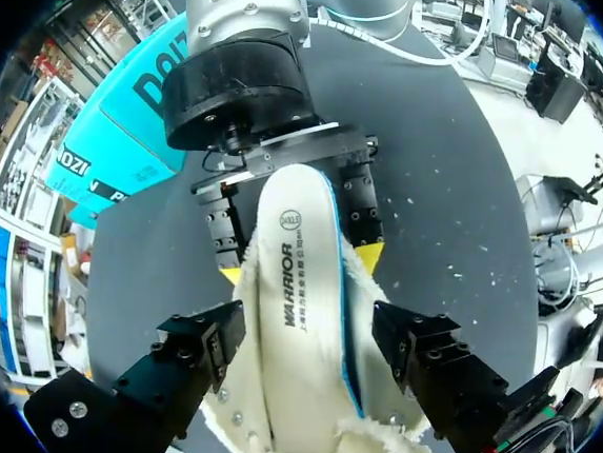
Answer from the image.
Query: Pixel x=382, y=97 closer than 14 centimetres to the lens?
Result: no
Query: What's the camera depth reading for pixel x=194, y=236, in cm? Round it. Just the number.
Result: 21
Query: How far away does pixel x=296, y=160 sit from the point where this was shot, in cm? Round it. Just the number.
Result: 13
Query: which one is more distant pixel x=284, y=202 or pixel x=398, y=115
Result: pixel x=398, y=115
